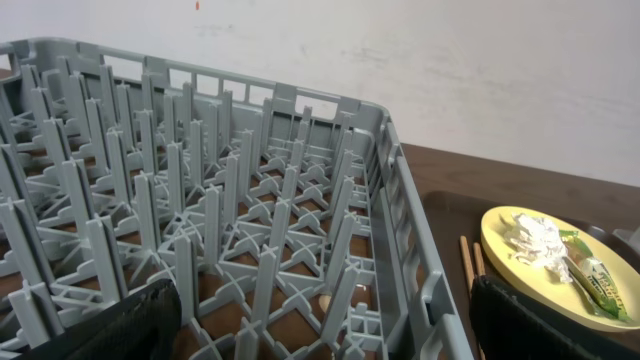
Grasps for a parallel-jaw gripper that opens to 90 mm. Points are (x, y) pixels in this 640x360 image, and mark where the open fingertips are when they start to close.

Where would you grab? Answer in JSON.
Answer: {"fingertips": [[112, 223], [179, 193]]}

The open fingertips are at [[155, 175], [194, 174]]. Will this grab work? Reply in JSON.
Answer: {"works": true}

